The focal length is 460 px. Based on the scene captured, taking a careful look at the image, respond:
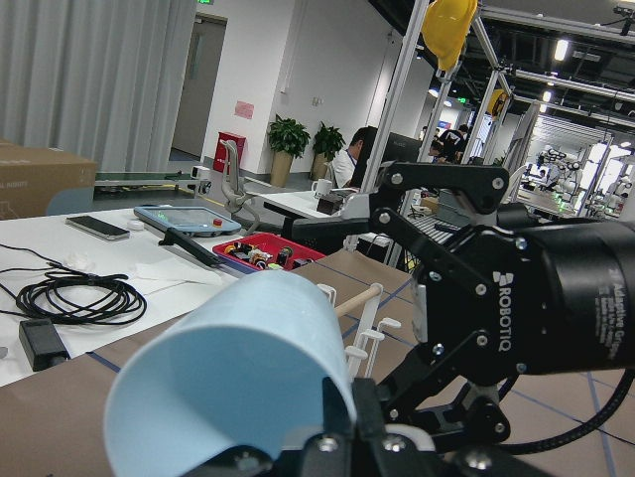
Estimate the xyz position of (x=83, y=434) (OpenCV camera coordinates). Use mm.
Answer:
(-260, 214, 505)

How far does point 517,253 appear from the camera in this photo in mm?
218

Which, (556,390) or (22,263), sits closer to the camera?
(556,390)

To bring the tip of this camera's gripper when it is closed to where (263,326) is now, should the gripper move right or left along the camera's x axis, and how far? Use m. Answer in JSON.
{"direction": "left", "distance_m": 0.029}

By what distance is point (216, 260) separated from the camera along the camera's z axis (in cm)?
123.5

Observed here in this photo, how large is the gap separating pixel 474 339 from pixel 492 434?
0.054 meters

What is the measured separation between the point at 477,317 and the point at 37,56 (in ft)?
12.970

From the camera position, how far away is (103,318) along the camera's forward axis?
86.2 cm

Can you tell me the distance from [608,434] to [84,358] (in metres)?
0.870

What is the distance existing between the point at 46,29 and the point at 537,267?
13.073 ft

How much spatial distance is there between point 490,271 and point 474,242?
0.053ft

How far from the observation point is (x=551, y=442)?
0.231 m

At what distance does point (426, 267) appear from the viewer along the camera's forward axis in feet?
0.713

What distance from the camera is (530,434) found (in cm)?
74.5

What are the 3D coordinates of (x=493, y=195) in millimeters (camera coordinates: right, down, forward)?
(81, -21, 216)

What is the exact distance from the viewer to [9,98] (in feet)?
10.614

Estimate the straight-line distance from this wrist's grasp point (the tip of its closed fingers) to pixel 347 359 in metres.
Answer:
0.358

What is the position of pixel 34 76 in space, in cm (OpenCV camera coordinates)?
(-206.0, -118.5, 330.5)

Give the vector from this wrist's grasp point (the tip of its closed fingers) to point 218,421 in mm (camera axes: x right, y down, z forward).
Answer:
(-52, 13, 19)

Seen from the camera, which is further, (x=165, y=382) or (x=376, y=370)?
(x=376, y=370)

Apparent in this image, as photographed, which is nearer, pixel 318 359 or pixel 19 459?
pixel 318 359

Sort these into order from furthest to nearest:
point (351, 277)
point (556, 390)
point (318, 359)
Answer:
point (351, 277) > point (556, 390) > point (318, 359)

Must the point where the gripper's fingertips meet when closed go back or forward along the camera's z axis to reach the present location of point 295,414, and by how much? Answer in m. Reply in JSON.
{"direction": "forward", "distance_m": 0.034}

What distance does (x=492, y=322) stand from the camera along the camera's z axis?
0.222 meters

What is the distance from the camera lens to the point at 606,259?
20.5 centimetres

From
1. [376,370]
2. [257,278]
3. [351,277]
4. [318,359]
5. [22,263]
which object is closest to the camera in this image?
[318,359]

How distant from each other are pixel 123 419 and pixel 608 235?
217mm
